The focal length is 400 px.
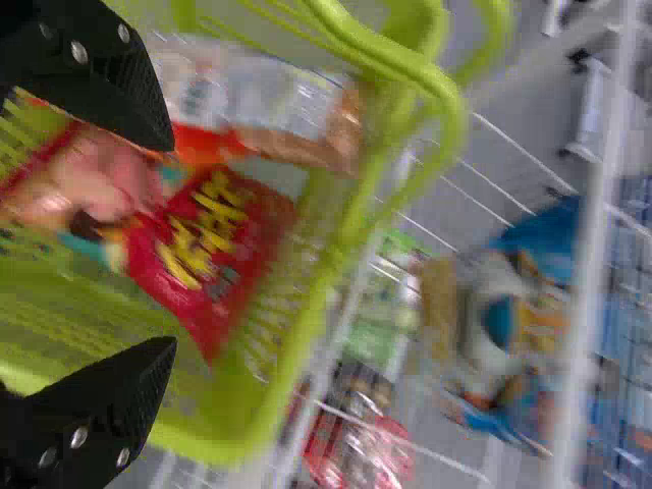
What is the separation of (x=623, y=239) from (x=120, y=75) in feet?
1.276

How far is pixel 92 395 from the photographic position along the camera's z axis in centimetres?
10.4

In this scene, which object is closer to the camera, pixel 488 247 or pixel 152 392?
pixel 152 392

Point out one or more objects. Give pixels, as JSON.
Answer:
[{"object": "pale printed panel", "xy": [256, 97]}]

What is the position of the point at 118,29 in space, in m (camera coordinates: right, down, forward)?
(-0.060, -0.060, 0.112)

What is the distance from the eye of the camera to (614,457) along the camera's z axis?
294 mm

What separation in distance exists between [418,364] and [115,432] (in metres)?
0.391

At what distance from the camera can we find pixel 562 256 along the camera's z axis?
372 millimetres

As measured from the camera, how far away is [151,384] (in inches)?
4.92

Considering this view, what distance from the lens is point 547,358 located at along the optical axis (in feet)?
1.138

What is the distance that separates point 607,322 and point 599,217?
158mm

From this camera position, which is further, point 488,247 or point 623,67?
point 488,247

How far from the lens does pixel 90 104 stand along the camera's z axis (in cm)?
12.3

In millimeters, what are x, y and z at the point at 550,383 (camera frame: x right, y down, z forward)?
(186, 120, 336)

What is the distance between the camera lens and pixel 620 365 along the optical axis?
0.312 metres

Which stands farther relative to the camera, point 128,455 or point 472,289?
point 472,289

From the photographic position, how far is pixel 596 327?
33.3cm

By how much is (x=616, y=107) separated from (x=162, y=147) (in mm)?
269
